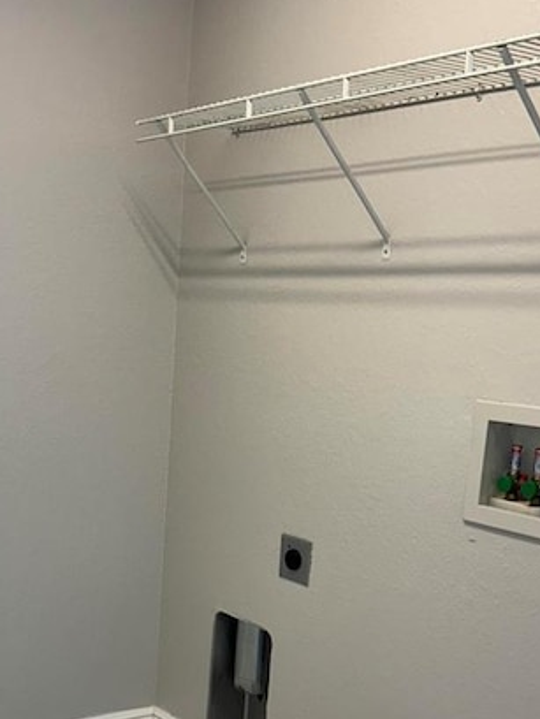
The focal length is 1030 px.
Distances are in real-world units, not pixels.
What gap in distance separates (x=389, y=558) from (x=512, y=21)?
3.69ft

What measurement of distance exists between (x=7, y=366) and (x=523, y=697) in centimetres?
149

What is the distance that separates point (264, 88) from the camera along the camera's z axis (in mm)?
2690

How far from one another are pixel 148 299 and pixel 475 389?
110 centimetres

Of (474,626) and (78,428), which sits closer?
(474,626)

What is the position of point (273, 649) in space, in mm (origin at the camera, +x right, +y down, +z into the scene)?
(10, 747, 2581)

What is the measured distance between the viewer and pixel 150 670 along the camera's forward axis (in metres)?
2.98

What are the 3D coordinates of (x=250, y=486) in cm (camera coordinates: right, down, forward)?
(-5, 33, 268)

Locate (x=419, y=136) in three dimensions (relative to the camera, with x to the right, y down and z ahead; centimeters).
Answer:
(32, -47, 229)

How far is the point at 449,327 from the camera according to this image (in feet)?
7.22

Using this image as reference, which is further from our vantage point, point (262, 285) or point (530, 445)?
point (262, 285)

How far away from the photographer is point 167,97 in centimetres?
292

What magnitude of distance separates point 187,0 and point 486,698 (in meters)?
2.00

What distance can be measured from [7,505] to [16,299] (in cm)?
54

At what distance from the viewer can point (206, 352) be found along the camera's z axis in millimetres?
2850

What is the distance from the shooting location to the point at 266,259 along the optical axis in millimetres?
2669

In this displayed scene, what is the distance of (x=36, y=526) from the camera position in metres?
2.71

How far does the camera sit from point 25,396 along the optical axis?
267 centimetres

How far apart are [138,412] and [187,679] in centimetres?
79

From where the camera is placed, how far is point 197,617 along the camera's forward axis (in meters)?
2.85
